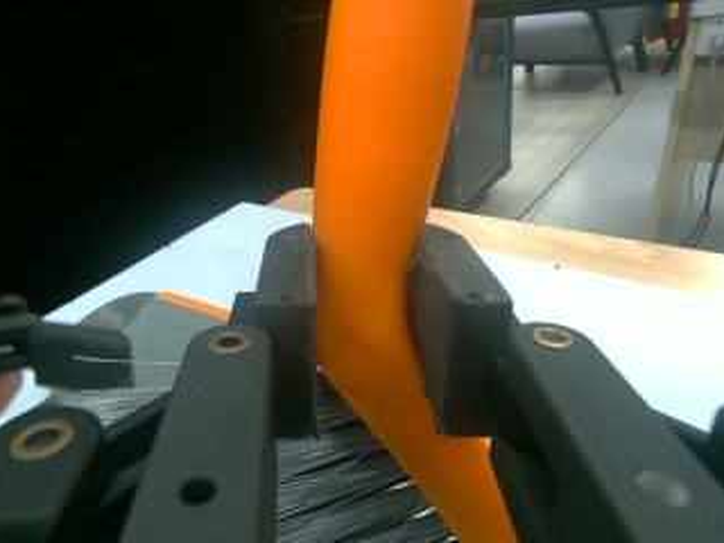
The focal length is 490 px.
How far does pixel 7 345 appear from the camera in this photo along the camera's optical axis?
0.548 ft

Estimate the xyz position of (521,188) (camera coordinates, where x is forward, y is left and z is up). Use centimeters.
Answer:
(215.7, -67.7, 35.4)

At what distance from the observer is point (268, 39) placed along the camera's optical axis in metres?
1.304

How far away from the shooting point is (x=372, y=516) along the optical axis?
0.846ft

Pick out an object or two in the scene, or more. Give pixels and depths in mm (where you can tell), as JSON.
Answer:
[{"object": "bristles", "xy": [345, 476]}, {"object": "handle", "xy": [378, 227], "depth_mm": 92}]

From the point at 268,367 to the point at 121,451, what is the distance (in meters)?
0.023

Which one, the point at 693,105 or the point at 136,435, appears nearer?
the point at 136,435

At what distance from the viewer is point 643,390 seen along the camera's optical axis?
31.0cm

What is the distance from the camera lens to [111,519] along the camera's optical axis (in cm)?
5.9

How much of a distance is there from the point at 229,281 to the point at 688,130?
1.356m

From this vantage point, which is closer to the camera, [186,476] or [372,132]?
[186,476]

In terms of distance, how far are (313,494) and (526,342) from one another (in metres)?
0.232

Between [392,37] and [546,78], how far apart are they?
409.1cm

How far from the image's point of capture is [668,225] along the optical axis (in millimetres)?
1514

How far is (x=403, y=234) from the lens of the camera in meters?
0.094

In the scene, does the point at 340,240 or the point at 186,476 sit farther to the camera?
the point at 340,240

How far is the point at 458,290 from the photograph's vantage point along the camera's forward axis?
8.1 centimetres

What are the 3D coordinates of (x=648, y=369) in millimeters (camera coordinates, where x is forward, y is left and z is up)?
(324, -180, -62)
